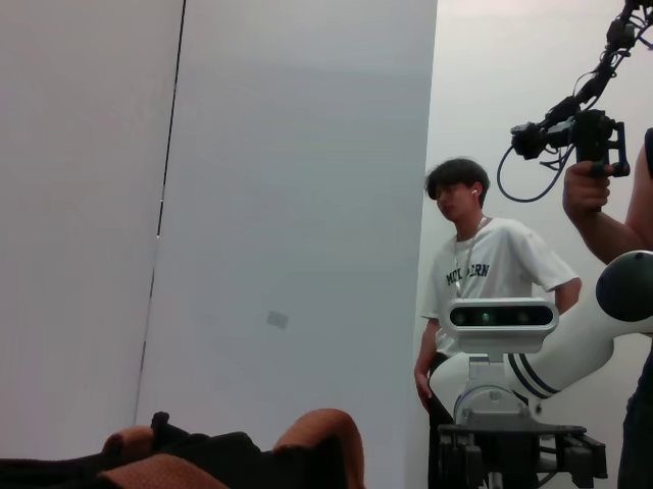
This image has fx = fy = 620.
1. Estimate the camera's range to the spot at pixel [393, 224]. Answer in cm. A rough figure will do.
The camera is 97 cm from the spot at pixel [393, 224].
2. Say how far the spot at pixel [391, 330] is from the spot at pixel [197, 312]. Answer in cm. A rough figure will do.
Best guess: 30 cm.
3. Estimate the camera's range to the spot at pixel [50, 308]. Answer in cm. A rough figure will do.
71 cm from the camera.
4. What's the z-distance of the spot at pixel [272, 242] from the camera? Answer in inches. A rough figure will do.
Approximately 38 in.
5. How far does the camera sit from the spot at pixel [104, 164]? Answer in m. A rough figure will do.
0.81 m, roughly.
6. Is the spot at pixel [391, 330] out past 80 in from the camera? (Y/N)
N
